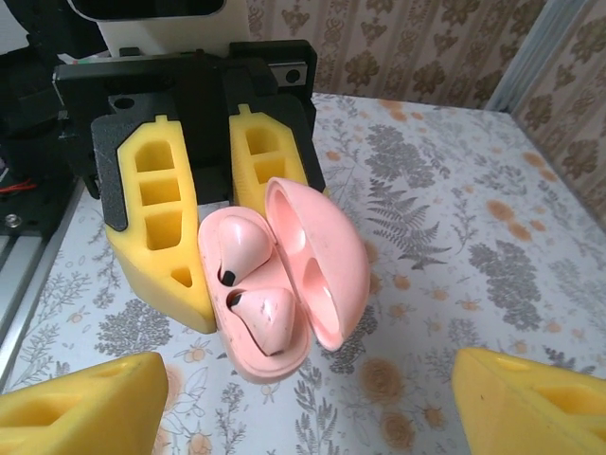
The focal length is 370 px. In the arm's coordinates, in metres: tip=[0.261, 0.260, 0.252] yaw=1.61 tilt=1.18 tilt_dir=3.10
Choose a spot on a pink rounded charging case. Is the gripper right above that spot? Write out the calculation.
Pink rounded charging case: pixel (318, 261)
Spot straight below the gripper: (310, 368)
Error right in the picture: about -0.002 m
Error up in the picture: about 0.015 m
Picture right, in the arm's axes = (cos(yaw), sin(yaw)) = (cos(1.61), sin(1.61)) = (-0.039, 0.999)
Picture up, in the arm's axes = (-sin(yaw), cos(yaw)) = (-0.999, -0.039)
Move = error right * picture right + error up * picture up = -0.002 * (-0.039, 0.999) + 0.015 * (-0.999, -0.039) = (-0.015, -0.003) m
New position = tip + move = (0.261, 0.260) + (-0.015, -0.003) = (0.246, 0.257) m
Length of the move = sqrt((-0.015)^2 + (-0.003)^2) = 0.015 m
Lined up (within 0.02 m)? 0.015 < 0.02, so yes
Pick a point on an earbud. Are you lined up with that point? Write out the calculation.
Earbud: pixel (266, 310)
Spot straight below the gripper: (310, 368)
Error right in the picture: about -0.013 m
Error up in the picture: about 0.008 m
Picture right, in the arm's axes = (cos(yaw), sin(yaw)) = (cos(1.61), sin(1.61)) = (-0.039, 0.999)
Picture up, in the arm's axes = (-sin(yaw), cos(yaw)) = (-0.999, -0.039)
Move = error right * picture right + error up * picture up = -0.013 * (-0.039, 0.999) + 0.008 * (-0.999, -0.039) = (-0.007, -0.013) m
New position = tip + move = (0.261, 0.260) + (-0.007, -0.013) = (0.254, 0.247) m
Length of the move = sqrt((-0.007)^2 + (-0.013)^2) = 0.015 m
Lined up (within 0.02 m)? 0.015 < 0.02, so yes
